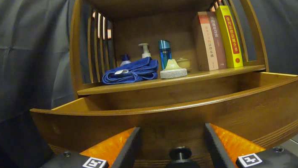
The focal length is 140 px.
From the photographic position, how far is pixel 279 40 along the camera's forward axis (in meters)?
0.819

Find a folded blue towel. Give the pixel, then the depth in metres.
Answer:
(131, 71), 0.488 metres

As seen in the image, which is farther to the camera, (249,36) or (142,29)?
(249,36)

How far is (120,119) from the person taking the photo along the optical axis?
0.169 metres

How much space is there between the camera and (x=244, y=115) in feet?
0.480

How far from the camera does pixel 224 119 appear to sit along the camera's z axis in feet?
0.494

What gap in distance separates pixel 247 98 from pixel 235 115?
0.030 meters

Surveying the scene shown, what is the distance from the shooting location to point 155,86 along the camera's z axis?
0.359 metres

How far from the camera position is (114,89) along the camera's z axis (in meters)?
0.378

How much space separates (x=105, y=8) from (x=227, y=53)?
610 mm

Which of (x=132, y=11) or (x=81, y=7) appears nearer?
(x=81, y=7)

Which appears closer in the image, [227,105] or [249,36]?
[227,105]

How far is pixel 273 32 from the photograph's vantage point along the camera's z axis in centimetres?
82.9

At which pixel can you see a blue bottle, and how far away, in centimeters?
(164, 51), 66.6 centimeters

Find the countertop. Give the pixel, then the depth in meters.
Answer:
(219, 74), 0.327 meters

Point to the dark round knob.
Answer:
[181, 161]

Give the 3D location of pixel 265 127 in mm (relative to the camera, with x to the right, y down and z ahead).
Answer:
(173, 84, 144)

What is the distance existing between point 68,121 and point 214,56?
0.554m

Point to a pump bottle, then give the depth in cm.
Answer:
(145, 49), 71.0 cm

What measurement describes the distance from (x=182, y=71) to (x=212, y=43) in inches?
9.94

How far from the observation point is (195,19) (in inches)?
22.36

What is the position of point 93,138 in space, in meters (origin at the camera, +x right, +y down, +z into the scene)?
(-0.087, 0.095, 0.183)
